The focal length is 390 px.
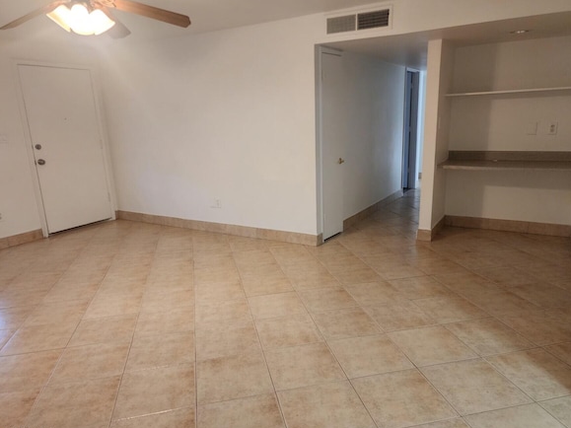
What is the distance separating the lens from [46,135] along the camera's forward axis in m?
5.14

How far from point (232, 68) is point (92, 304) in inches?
115

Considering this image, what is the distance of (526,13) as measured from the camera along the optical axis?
10.0 feet

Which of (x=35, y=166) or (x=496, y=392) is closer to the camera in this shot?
(x=496, y=392)

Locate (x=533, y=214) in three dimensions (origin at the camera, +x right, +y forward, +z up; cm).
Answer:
(292, 457, -1)

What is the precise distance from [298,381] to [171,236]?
337cm

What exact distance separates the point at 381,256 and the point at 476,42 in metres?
2.58

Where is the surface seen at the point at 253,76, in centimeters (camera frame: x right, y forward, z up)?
(-35, 441, 154)

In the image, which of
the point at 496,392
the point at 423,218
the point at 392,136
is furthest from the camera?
the point at 392,136

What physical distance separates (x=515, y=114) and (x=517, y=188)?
0.86 meters

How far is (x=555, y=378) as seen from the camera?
2.10 metres

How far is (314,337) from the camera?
2.60 metres

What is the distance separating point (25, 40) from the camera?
469 cm

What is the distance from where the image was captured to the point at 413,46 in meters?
4.29

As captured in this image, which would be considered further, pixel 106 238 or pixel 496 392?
pixel 106 238

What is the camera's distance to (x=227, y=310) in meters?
3.04

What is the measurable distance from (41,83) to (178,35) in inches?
74.1

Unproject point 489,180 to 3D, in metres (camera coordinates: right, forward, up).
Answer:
(2.49, 4.74, 0.40)

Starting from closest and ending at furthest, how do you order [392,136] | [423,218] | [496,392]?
[496,392] → [423,218] → [392,136]

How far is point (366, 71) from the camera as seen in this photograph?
517 centimetres

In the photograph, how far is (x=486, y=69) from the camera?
451 cm

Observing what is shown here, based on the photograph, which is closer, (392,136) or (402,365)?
(402,365)

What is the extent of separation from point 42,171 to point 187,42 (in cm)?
250
